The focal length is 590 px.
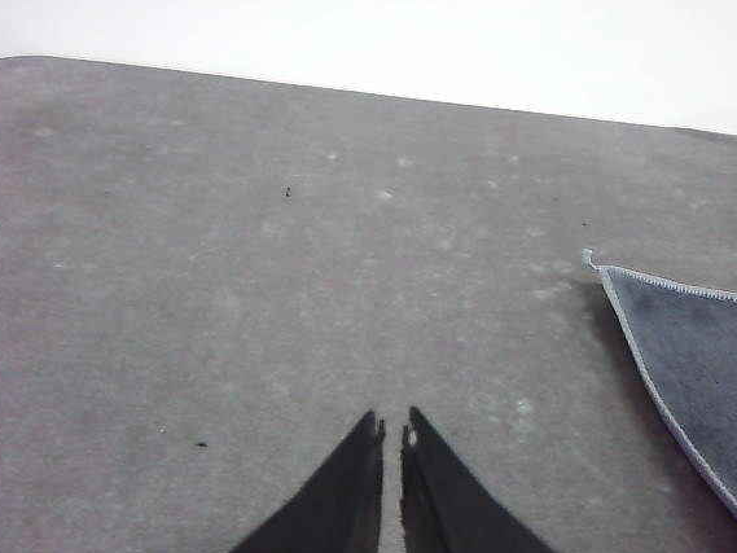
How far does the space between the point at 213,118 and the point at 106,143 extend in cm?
11.3

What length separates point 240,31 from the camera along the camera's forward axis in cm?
67.7

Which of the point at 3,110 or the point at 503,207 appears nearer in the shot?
the point at 503,207

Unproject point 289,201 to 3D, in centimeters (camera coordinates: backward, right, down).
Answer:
(-45.5, -6.0, -5.8)

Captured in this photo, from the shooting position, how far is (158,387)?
27.9cm

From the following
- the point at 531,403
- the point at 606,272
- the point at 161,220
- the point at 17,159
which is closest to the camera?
the point at 531,403

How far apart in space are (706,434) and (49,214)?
41.1cm

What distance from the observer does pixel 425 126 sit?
640 millimetres

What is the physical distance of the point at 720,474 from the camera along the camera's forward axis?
0.861ft

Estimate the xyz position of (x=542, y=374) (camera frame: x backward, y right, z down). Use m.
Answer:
(-0.315, 0.094, 0.053)

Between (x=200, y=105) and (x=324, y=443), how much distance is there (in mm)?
457

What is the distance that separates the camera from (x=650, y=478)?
0.852 feet

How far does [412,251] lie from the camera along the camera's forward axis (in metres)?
0.411

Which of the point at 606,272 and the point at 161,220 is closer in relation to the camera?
the point at 606,272

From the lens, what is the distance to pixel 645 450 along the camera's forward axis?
27.4 cm

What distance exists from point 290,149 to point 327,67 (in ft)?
0.660

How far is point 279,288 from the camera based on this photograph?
357 mm

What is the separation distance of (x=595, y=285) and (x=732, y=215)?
22.0cm

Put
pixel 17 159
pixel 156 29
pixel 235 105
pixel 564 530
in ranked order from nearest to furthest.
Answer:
pixel 564 530
pixel 17 159
pixel 235 105
pixel 156 29

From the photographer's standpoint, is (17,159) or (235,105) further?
(235,105)

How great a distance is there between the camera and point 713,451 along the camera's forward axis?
0.902ft

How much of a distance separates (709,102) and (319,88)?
47.4 centimetres

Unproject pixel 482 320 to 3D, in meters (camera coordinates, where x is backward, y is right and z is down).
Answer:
(-0.351, 0.069, 0.027)
